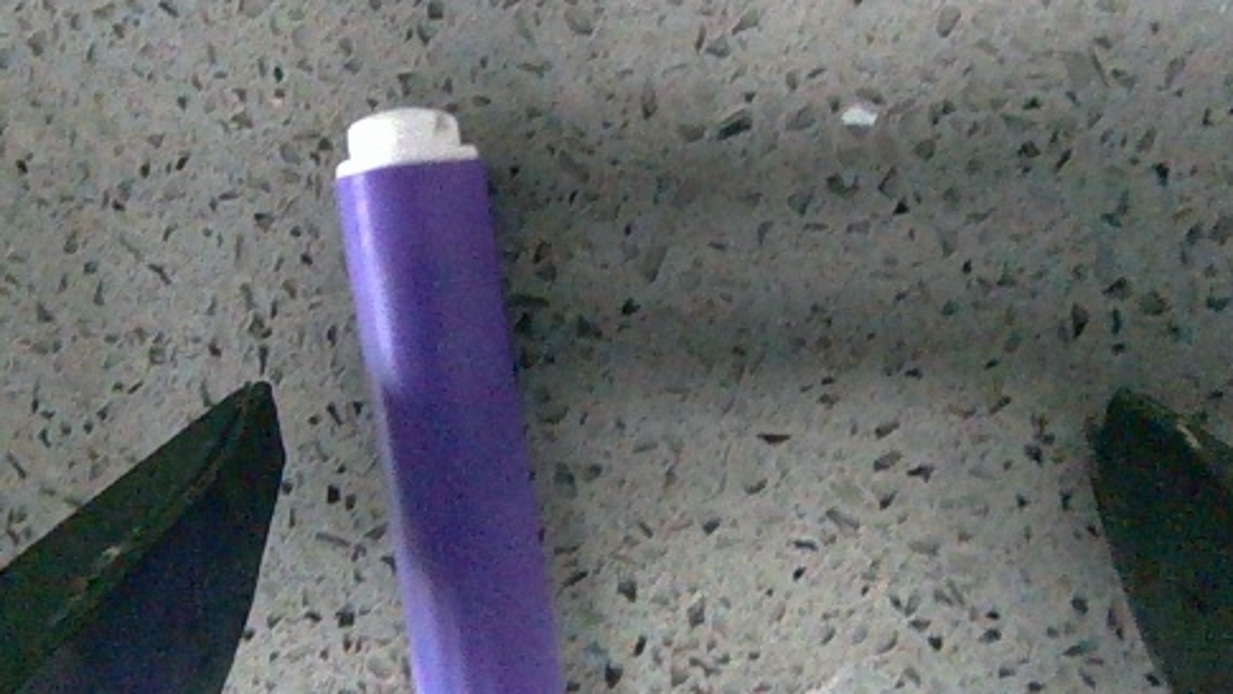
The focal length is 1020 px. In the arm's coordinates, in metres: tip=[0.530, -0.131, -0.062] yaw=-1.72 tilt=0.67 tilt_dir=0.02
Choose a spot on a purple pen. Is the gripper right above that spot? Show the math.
Purple pen: at (413, 189)
Spot straight below the gripper: (674, 425)
Gap right in the picture ≈ -0.025 m
Gap up in the picture ≈ 0.023 m
Picture right, in the arm's axes = (cos(yaw), sin(yaw)) = (cos(-1.72), sin(-1.72)) = (-0.149, -0.989)
Picture up, in the arm's axes = (-sin(yaw), cos(yaw)) = (0.989, -0.149)
Move = gap right * picture right + gap up * picture up = -0.025 * (-0.149, -0.989) + 0.023 * (0.989, -0.149) = (0.026, 0.021) m
Target = tip + move = (0.530, -0.131) + (0.026, 0.021) = (0.556, -0.110) m
Distance to move = sqrt(0.026^2 + 0.021^2) = 0.033 m
Lined up (within 0.02 m)? 0.033 >= 0.02, so no
